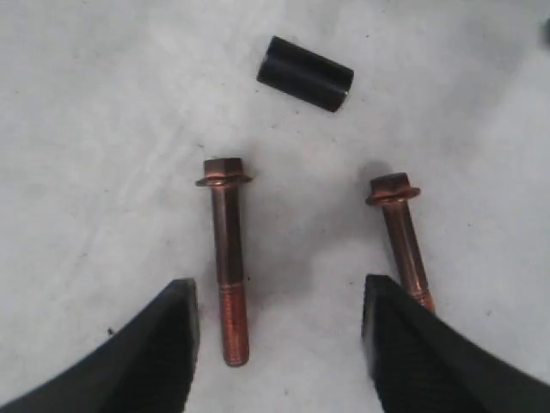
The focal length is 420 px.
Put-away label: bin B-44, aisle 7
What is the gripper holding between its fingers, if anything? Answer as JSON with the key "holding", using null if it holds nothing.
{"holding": null}

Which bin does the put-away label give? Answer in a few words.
Bin B-44

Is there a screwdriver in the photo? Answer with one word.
No

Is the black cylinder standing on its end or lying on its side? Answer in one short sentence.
The black cylinder is lying on its side.

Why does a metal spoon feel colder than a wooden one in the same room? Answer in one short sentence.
Metal conducts heat away from your hand faster than wood does.

Which has more distance from the camera: the surface at x=124, y=90 or the surface at x=159, y=366?
surface at x=124, y=90

Judging by depth only, is the spot @ x=227, y=257 nearer to the viewer than the surface at x=351, y=114? True or false?
true

